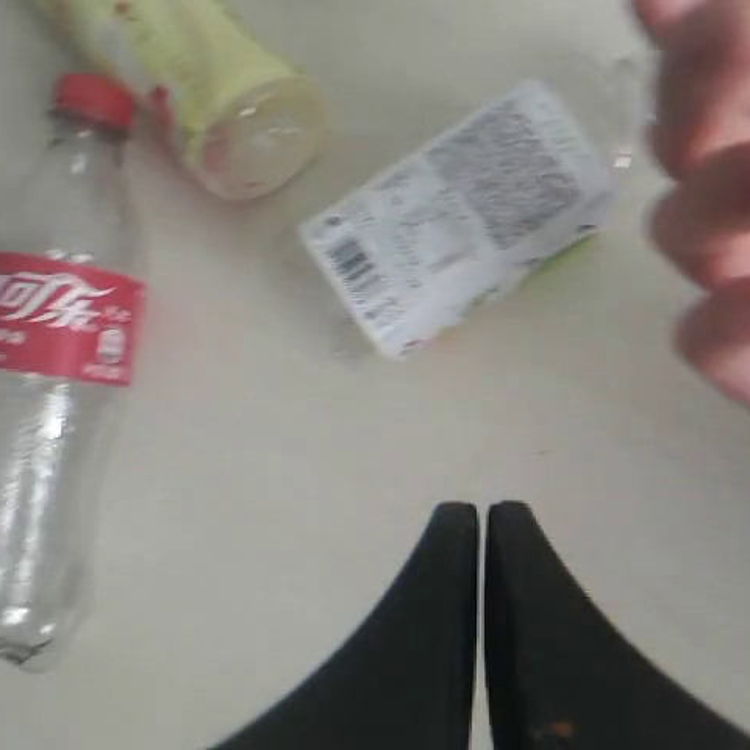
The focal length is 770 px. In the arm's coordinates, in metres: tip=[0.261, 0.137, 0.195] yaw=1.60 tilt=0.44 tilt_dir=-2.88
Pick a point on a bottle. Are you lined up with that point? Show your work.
Bottle: at (63, 296)
Spot straight below the gripper: (520, 454)
Offset right in the image ≈ -0.175 m
Offset up in the image ≈ 0.061 m
Image right, in the arm's axes = (cos(yaw), sin(yaw)) = (cos(1.60), sin(1.60)) = (-0.029, 1.000)
Image up, in the arm's axes = (-sin(yaw), cos(yaw)) = (-1.000, -0.029)
Move = offset right × image right + offset up × image up = -0.175 × (-0.029, 1.000) + 0.061 × (-1.000, -0.029) = (-0.056, -0.177) m
New position = tip + move = (0.261, 0.137) + (-0.056, -0.177) = (0.205, -0.040) m
Distance to move = √((-0.056)² + (-0.177)²) = 0.186 m
Lined up (within 0.02 m)? 0.186 ≥ 0.02, so no
